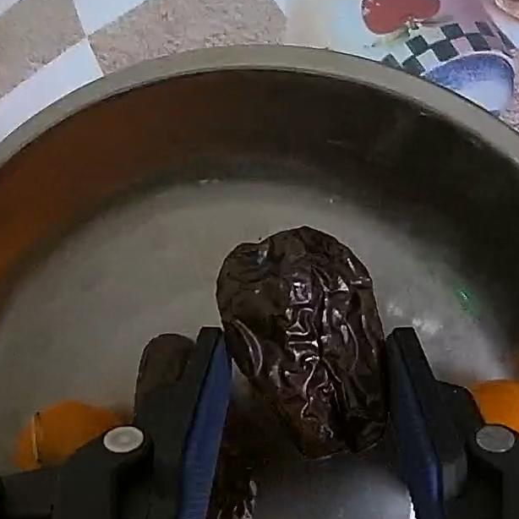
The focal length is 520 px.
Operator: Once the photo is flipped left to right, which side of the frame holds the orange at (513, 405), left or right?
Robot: Left
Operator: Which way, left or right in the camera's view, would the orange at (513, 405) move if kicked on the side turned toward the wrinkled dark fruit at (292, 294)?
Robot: Right
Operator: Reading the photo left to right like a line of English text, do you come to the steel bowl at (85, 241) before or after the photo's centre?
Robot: Before
